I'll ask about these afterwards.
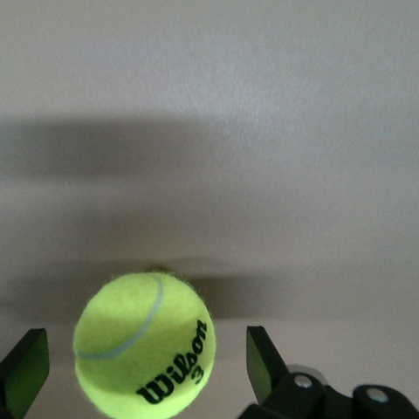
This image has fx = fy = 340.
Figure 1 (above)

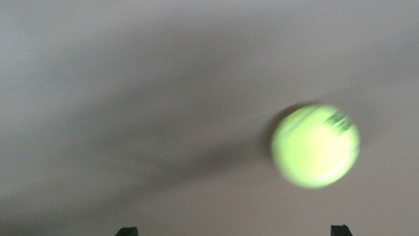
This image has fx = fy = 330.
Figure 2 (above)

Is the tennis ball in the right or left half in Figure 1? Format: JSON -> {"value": "left"}
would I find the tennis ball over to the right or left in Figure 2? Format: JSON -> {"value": "right"}
